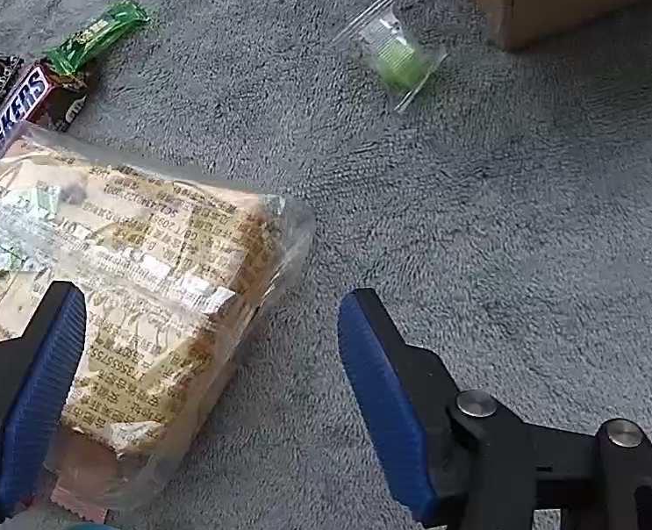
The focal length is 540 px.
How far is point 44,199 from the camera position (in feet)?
0.500

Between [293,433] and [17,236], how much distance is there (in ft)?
0.342

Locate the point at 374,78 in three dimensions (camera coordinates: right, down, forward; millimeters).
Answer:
(18, -61, 173)

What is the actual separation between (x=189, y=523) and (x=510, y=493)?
12.4 cm

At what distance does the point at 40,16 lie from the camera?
0.737 feet

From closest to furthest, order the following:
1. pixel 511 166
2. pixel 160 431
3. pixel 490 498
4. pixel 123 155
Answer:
pixel 490 498 < pixel 160 431 < pixel 511 166 < pixel 123 155

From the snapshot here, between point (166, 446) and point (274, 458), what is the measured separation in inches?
1.48

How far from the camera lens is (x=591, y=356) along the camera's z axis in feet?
0.461

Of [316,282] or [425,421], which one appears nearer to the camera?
[425,421]

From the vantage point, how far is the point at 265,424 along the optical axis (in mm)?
159

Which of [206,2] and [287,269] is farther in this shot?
[206,2]

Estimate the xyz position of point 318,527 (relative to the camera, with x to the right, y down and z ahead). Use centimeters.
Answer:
(0.2, 7.9, 14.9)

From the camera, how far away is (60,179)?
0.154 m

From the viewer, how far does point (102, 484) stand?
0.539ft

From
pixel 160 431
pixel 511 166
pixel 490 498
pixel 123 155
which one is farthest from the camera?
pixel 123 155

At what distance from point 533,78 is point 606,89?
2.6cm

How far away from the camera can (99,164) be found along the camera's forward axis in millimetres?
155

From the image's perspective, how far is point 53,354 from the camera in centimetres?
9.0

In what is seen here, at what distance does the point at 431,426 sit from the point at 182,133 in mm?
145

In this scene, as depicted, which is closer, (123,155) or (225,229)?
(225,229)

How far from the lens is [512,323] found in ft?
0.486

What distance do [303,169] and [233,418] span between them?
8.2cm

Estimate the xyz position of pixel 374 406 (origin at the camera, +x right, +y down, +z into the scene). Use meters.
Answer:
(0.010, 0.026, 0.098)
